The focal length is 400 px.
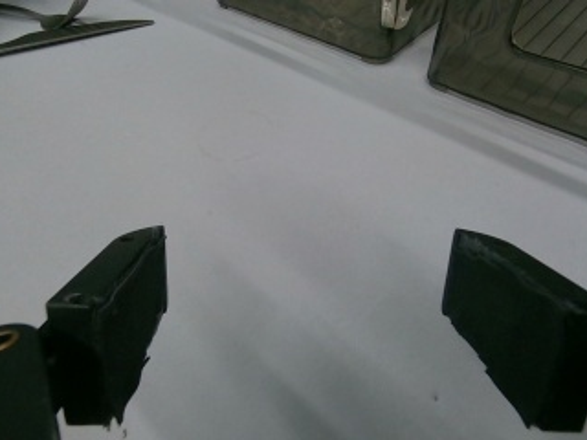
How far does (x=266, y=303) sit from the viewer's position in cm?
14.6

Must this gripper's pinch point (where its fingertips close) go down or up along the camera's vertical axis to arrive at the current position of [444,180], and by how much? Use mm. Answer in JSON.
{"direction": "up", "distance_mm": 26}

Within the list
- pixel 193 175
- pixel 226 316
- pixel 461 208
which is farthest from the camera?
pixel 193 175

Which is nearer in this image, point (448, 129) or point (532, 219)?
point (532, 219)

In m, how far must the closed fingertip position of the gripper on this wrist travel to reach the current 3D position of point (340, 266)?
0.046

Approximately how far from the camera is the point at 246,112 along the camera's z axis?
0.215 metres

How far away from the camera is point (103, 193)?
18.5 cm

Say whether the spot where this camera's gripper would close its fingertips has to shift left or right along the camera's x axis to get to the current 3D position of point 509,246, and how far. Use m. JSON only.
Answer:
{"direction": "right", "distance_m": 0.045}

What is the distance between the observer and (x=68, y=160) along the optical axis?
20.0cm

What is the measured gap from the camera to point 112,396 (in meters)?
0.065

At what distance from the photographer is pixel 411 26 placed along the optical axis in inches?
9.19

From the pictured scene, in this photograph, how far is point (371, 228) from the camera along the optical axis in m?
0.165

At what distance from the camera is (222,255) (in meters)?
0.160

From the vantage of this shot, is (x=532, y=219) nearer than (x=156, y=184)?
Yes

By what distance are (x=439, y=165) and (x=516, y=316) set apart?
116 mm

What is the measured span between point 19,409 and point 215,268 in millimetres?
111

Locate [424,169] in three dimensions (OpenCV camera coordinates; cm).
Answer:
(5.8, -2.3, 18.3)

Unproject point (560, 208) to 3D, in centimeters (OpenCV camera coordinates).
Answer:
(10.6, -0.5, 16.5)

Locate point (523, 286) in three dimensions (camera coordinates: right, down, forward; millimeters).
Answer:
(42, 12, 76)

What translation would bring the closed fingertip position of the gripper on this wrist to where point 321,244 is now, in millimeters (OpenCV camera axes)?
(10, 1, 48)

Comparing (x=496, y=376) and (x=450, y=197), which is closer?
(x=496, y=376)

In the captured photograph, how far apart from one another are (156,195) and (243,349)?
0.282 ft

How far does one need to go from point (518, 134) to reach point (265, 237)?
12.8cm

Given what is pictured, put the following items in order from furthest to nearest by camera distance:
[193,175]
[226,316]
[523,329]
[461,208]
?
[193,175], [461,208], [226,316], [523,329]

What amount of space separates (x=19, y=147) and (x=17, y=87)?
6.5 centimetres

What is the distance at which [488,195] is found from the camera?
171mm

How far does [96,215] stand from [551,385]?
17.4 cm
